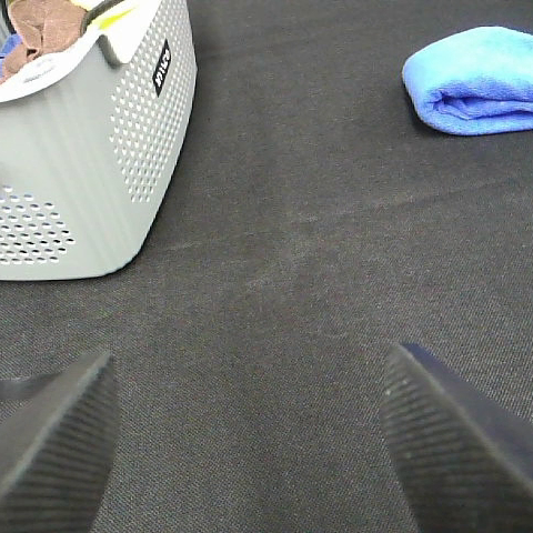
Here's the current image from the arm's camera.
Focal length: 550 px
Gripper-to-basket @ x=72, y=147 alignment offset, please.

Left by 104 millimeters / up by 6 millimeters.

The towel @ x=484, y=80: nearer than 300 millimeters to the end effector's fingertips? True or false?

False.

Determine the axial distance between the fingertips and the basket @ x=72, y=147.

241 millimeters.

